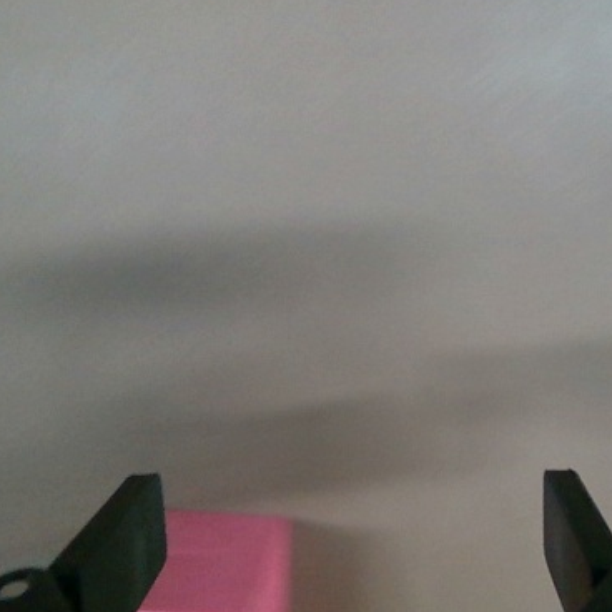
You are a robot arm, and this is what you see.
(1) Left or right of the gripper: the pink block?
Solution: left
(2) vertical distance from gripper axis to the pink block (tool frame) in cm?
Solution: 6.8 down
